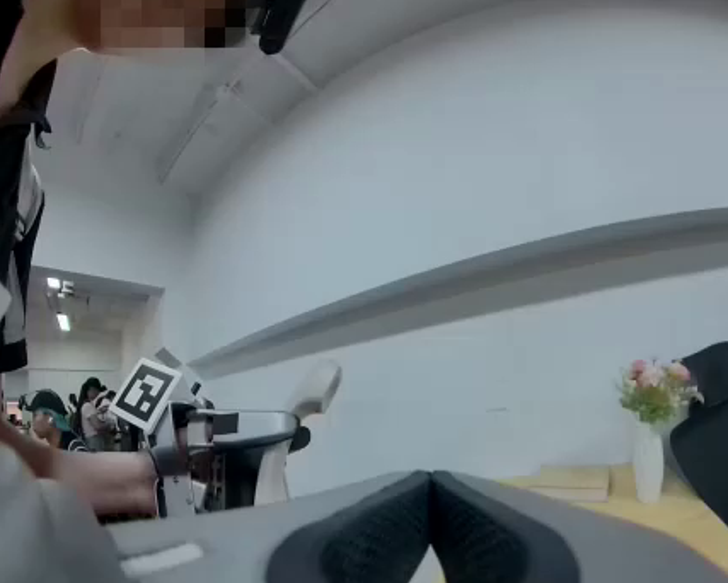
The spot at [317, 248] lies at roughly 1.26m from the camera.
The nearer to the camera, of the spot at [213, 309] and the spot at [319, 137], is the spot at [319, 137].
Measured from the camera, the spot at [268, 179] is 1.79m away.
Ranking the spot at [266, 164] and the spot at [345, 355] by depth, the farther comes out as the spot at [266, 164].
